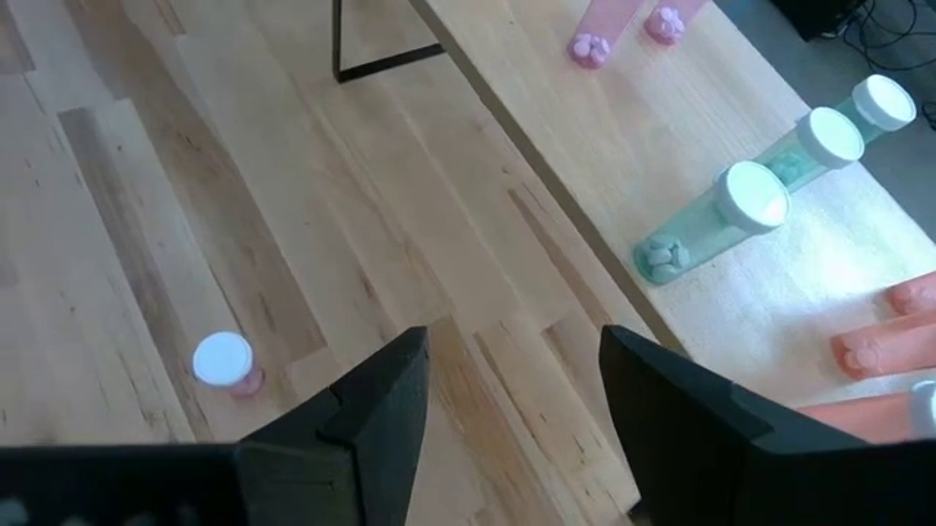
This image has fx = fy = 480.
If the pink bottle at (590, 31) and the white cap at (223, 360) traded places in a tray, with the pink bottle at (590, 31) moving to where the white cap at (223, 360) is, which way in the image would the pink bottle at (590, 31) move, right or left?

left

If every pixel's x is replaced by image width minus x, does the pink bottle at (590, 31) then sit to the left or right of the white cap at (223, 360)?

left

